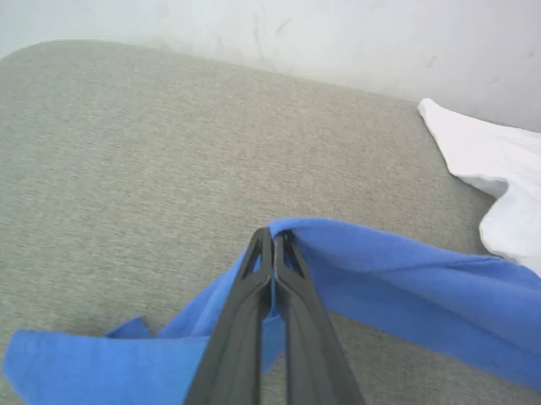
- Tell me how far into the scene the point at (x=329, y=52) sits, measured from the camera.
- 41.8 centimetres.
- What distance separates the point at (x=186, y=144) from the camera?
- I'd estimate 24.8 centimetres.
- how far away is the point at (x=340, y=156) from the camera in this shot
- About 25.5 centimetres.
- Compared to the point at (x=390, y=328), how much farther from the lens is the point at (x=93, y=41)?
- It's 18.1 centimetres farther away.
- Estimate the real-world distance between the point at (x=387, y=339) and the point at (x=329, y=52).
- Around 40.2 centimetres.
- camera to the point at (x=535, y=190) distance pls
- Around 24.6 centimetres.
- Find the distance between the point at (x=387, y=339) and the camera.
- About 17.4 centimetres.
